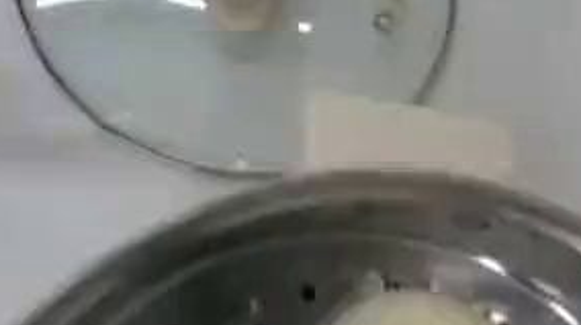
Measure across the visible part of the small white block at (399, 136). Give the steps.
Real span ≈ 7.4 cm
Edge pixels: (300, 134), (509, 140)
Apparent span = √((509 − 300)² + (140 − 134)²) = 209 px
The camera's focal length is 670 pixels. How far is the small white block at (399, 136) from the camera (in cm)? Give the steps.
Depth = focal length × real span / apparent span = 670 × 7.4 / 209 = 23.7 cm
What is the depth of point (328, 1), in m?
0.44
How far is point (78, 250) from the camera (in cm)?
39.0
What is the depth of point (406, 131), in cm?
23.0
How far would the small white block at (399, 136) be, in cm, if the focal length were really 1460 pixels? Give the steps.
Depth = focal length × real span / apparent span = 1460 × 7.4 / 209 = 51.7 cm
